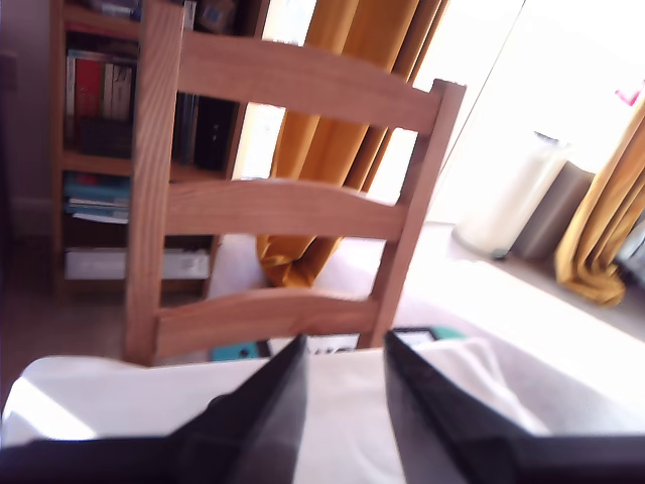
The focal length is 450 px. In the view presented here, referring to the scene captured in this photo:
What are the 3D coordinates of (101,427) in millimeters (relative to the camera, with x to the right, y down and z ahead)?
(-158, 132, 323)

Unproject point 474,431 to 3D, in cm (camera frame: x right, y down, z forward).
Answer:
(2.5, 3.2, 7.7)

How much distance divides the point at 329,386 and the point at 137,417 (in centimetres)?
16.0

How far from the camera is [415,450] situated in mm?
95

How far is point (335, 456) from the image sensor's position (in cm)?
35.6

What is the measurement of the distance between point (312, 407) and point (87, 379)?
17.9 centimetres

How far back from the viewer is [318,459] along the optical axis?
1.149 feet

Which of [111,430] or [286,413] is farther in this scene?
[111,430]

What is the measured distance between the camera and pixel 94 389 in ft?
1.130

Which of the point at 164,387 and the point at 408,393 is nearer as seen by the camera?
the point at 408,393

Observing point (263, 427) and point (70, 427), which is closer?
point (263, 427)

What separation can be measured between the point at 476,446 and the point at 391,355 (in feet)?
0.157

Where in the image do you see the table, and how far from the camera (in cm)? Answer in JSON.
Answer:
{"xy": [121, 394], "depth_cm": 34.7}

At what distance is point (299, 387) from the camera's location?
0.380ft

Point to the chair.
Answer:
(273, 202)

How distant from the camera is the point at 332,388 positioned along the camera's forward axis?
41.1 cm

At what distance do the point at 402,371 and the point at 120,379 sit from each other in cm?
32.1

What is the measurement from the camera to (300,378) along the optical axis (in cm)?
11.7

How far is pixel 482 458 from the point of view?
62 millimetres
